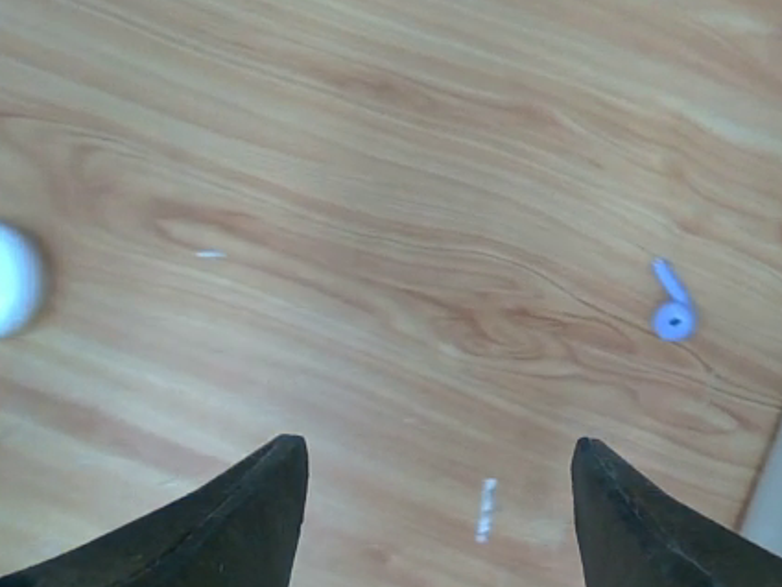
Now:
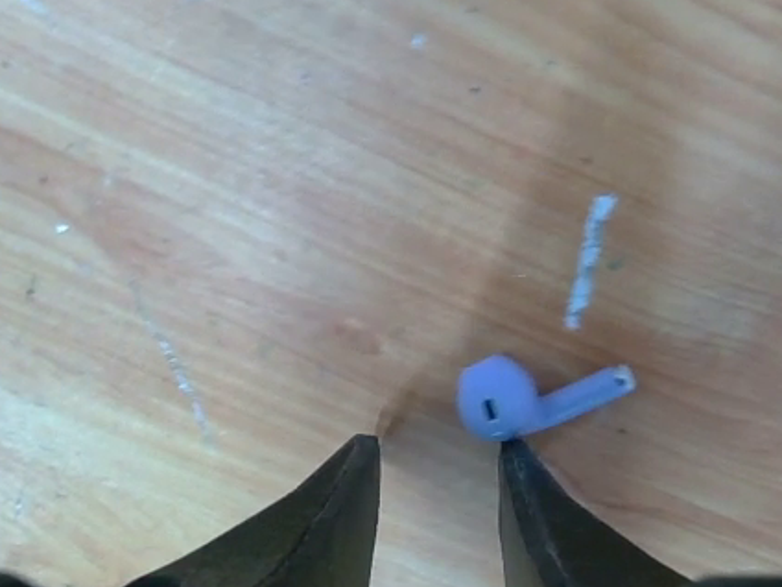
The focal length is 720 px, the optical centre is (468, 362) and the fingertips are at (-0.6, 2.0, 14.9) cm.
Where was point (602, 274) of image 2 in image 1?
[493, 514]
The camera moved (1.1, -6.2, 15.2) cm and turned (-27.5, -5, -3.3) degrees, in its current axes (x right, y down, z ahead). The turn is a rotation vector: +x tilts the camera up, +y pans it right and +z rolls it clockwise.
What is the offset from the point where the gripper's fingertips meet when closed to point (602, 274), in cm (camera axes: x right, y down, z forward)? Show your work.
Same point in image 1: (493, 514)
Lens distortion: small
With the camera's turn undone = (493, 514) rotated by (27.5, 5, 3.3) degrees = (560, 164)
Disparity in y = 164 − 274 = -110 px
Pixels from centre = 164 − 362 = -198 px
Depth = (focal length × move down − pixels from centre × move ahead) / disparity = (720 × (-6.2) − (-198) × 15.2) / (-110) = (-4464 − (-3009.6)) / (-110) = -1454.4 / (-110) = 13.2 cm
Right of the camera = (x − centre x) × depth / focal length = (602 − 468) × 13.2 / 720 = 2.5 cm
Down from the camera = (y − centre y) × depth / focal length = (274 − 362) × 13.2 / 720 = -1.6 cm
From the fingertips = (right, down, depth) − fingertips = (2.5, -1.6, 13.2) − (-0.6, 2.0, 14.9) = (3.1, -3.6, -1.7) cm
Between the fingers? no
